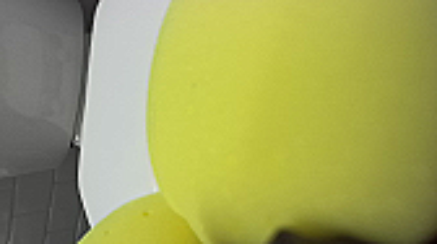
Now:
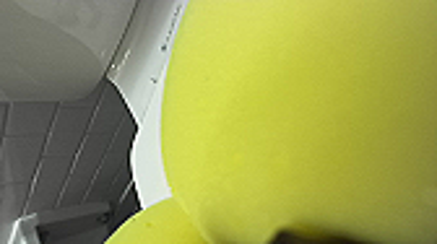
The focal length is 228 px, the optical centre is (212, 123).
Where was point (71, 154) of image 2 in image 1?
[50, 225]
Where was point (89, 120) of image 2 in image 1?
[61, 188]
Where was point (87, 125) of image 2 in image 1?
[60, 194]
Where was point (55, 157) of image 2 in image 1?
[35, 231]
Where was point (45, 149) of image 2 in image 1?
[24, 224]
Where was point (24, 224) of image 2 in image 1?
out of view
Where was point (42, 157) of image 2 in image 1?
[23, 233]
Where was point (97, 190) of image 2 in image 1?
out of view
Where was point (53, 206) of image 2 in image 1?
out of view
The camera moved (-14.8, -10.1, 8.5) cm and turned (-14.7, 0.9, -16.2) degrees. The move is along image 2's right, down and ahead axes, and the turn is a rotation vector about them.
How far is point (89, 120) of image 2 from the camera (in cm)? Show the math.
Same point in image 1: (61, 188)
Lens distortion: small
Corrected for the turn = (61, 188) rotated by (14.7, -0.9, 16.2) degrees = (54, 85)
Disparity in x = 54 − 89 = -35 px
Pixels from centre = 54 − 212 = -158 px
Depth = (focal length × move right − pixels from centre × move ahead) ÷ disparity = (228 × (-14.8) − (-158) × 8.5) ÷ (-35) = (-3374.4 − (-1343)) ÷ (-35) = -2031.4 ÷ (-35) = 58.0 cm
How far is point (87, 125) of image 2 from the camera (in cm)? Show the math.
Same point in image 1: (60, 194)
Lens distortion: small
Corrected for the turn = (60, 194) rotated by (14.7, -0.9, 16.2) degrees = (53, 90)
Disparity in y = 90 − 125 = -35 px
Pixels from centre = 90 − 123 = -33 px
Depth = (focal length × move down − pixels from centre × move ahead) ÷ disparity = (228 × (-10.1) − (-33) × 8.5) ÷ (-35) = (-2302.8 − (-280.5)) ÷ (-35) = -2022.3 ÷ (-35) = 57.8 cm
